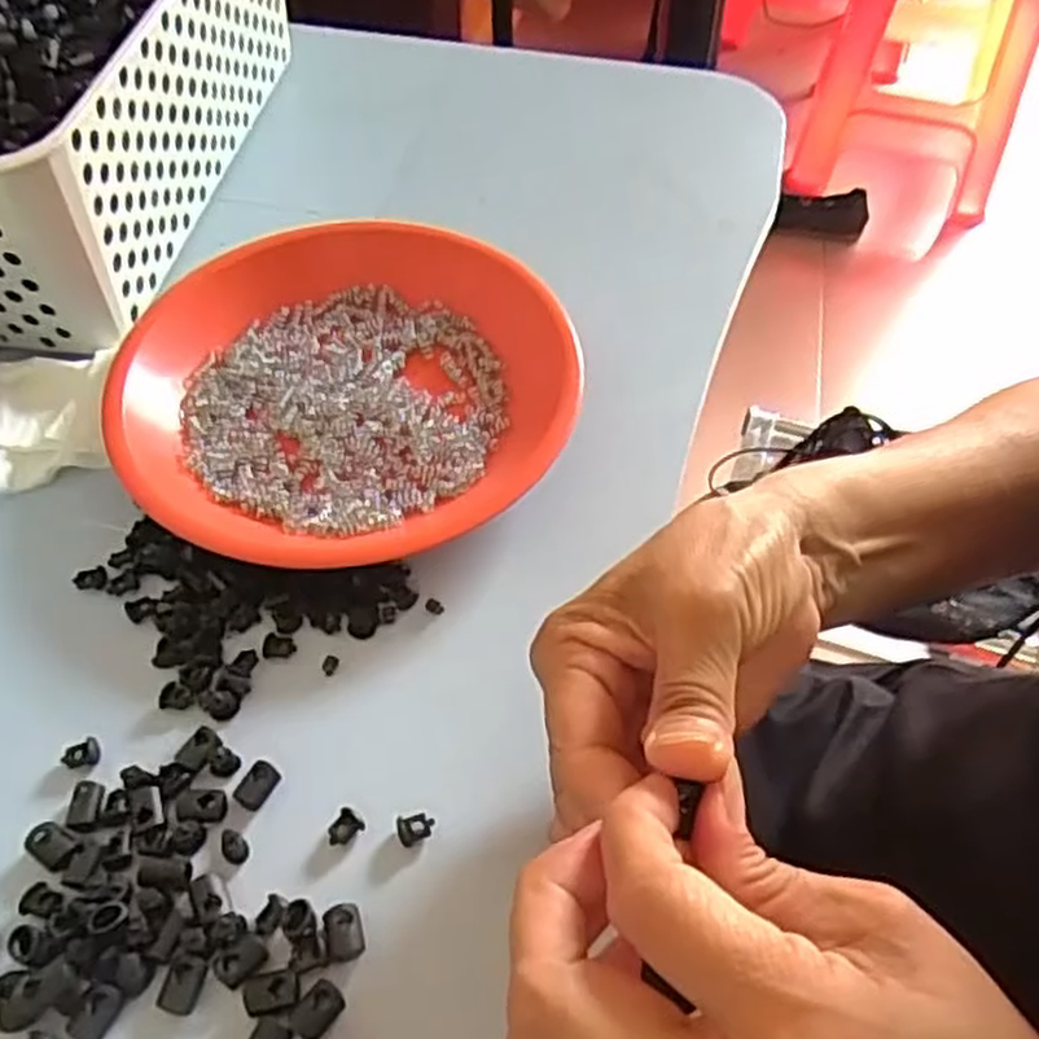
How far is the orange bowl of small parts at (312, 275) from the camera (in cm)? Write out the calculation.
Opposite edges: (102, 393), (584, 393)
True size ~ 21.0 cm
Size in pixels = 584 - 102 = 482 px
Focal length ~ 920 px
Distance = focal length * true size / size in pixels = 920 * 21.0 / 482 = 40.1 cm
